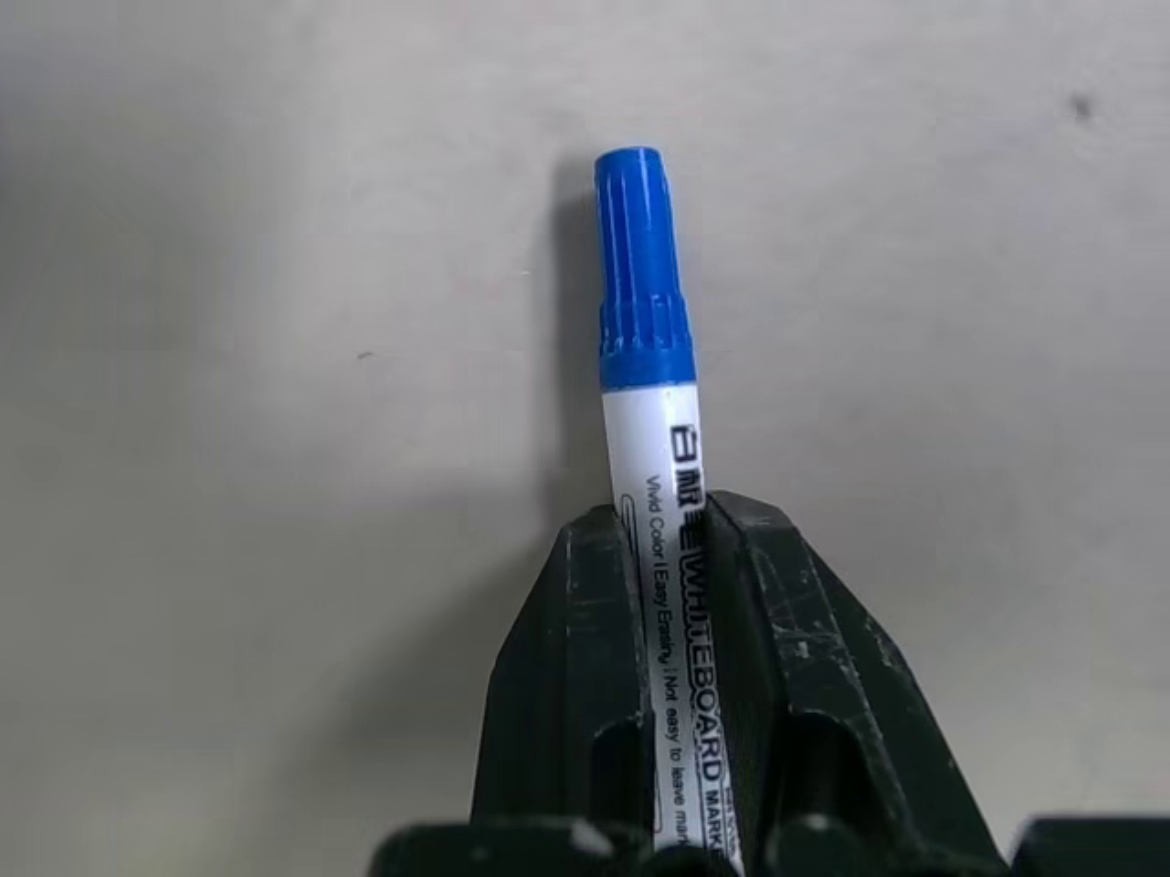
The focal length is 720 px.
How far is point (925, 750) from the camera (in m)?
0.061
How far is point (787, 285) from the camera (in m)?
0.106
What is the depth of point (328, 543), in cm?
10.3
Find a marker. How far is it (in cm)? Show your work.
Position in the image: (648, 348)
Opposite edges: (621, 516), (702, 508)
Size in pixels = √((702 − 621)² + (516 − 508)²) = 81 px
Physical size ≈ 1.1 cm
Depth = focal length × physical size ÷ size in pixels = 720 × 1.1 ÷ 81 = 9.8 cm
